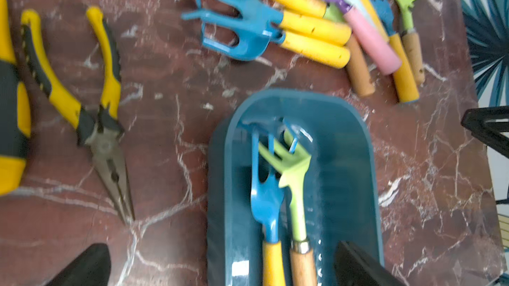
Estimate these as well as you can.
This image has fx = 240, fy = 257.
Aiming the tool tip at the yellow handle seen at column 329, row 54 without moving forward requires 5.3 in right and 0.8 in up.
Measured from the camera, the yellow handle seen at column 329, row 54 is 11.6 in away.
The distance separating the pliers from the fingertips is 5.3 in.
